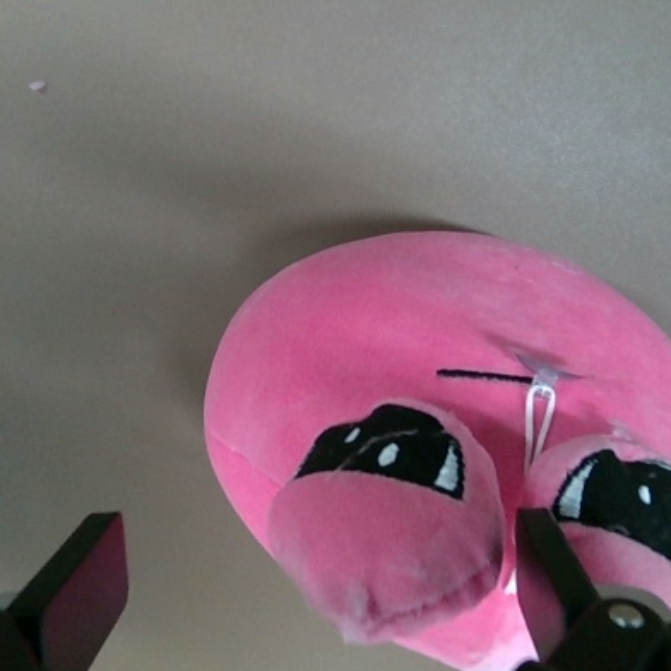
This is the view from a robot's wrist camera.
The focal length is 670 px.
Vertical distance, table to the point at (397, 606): 191 mm
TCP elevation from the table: 156 mm
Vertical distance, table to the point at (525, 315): 104 mm
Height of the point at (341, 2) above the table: 0 mm
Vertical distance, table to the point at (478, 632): 148 mm
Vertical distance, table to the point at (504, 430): 137 mm
